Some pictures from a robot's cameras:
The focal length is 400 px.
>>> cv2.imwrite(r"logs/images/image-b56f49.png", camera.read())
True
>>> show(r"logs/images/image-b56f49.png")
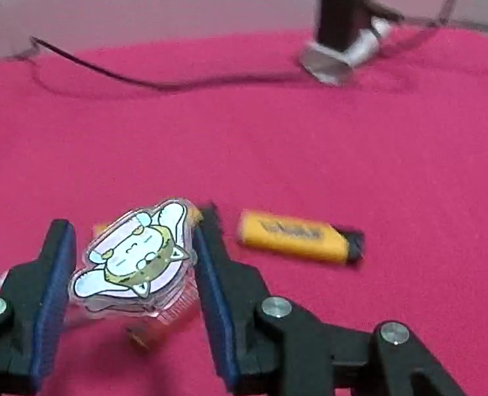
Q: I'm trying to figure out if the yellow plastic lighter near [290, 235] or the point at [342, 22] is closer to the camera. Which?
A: It's the yellow plastic lighter near [290, 235].
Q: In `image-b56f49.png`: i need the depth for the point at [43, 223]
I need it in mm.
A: The point at [43, 223] sits about 260mm away.
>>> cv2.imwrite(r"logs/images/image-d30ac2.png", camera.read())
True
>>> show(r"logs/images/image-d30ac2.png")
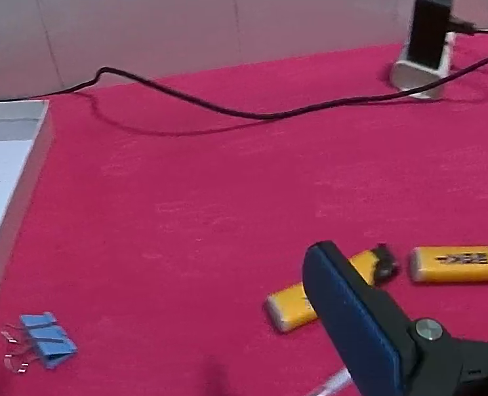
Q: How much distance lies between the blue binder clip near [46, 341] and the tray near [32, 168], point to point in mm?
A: approx 144mm
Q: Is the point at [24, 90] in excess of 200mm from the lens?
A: Yes
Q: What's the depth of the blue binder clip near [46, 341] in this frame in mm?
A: 191mm from the camera.
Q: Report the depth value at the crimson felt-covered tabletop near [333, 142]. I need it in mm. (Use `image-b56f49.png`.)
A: Roughly 321mm from the viewpoint.
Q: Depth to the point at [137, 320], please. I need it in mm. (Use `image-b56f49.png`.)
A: 215mm.
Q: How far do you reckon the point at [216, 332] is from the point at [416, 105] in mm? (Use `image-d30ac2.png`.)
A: Estimated: 273mm.
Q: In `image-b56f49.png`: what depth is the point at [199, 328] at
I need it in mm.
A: Roughly 219mm.
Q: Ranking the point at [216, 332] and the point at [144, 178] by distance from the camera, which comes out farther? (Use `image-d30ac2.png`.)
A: the point at [144, 178]
